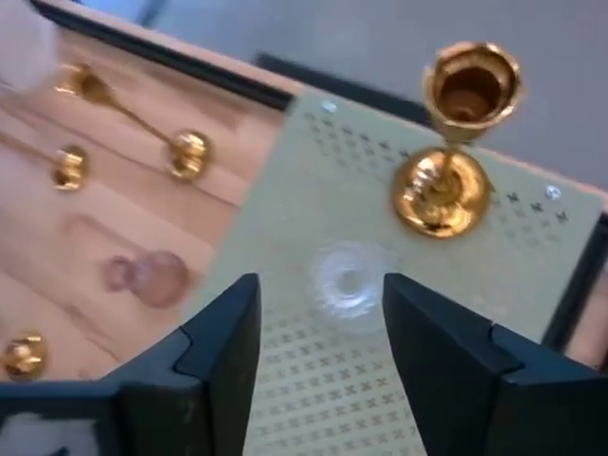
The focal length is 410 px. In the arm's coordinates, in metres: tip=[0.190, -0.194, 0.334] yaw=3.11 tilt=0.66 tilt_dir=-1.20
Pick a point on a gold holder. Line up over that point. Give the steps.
Gold holder: pixel (445, 190)
Spot straight below the gripper: (397, 319)
Error right in the image ~ 0.043 m
Error up in the image ~ 0.080 m
Image right, in the arm's axes = (cos(yaw), sin(yaw)) = (cos(3.11), sin(3.11)) = (-1.000, 0.032)
Image up, in the arm's axes = (-sin(yaw), cos(yaw)) = (-0.032, -1.000)
Move = error right * image right + error up * image up = 0.043 * (-1.000, 0.032) + 0.080 * (-0.032, -1.000) = (-0.046, -0.079) m
Goal = tip + move = (0.190, -0.194) + (-0.046, -0.079) = (0.144, -0.273) m
Distance to move = sqrt((-0.046)**2 + (-0.079)**2) = 0.091 m
Lined up already (within 0.02 m)? 0.091 >= 0.02, so no
